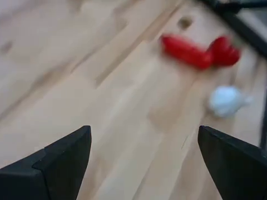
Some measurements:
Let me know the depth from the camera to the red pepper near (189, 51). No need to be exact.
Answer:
36 cm
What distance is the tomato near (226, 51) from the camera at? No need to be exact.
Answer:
37 cm
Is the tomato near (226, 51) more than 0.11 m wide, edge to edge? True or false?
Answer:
False
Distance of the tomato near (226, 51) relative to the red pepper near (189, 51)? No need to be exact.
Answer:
8 cm
